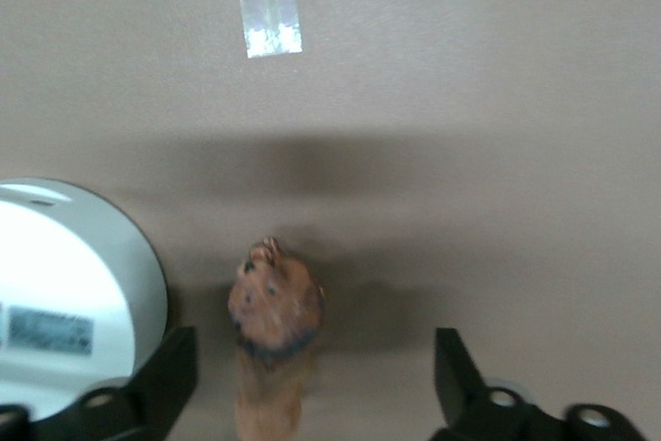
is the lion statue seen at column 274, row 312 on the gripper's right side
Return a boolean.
false

